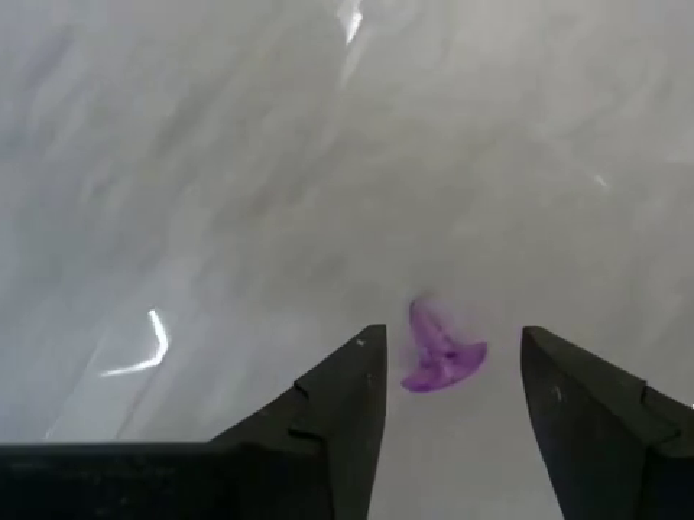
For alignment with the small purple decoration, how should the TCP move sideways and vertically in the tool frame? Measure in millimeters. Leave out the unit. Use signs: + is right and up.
[0, -15]

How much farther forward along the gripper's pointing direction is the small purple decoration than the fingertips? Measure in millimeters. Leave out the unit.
19

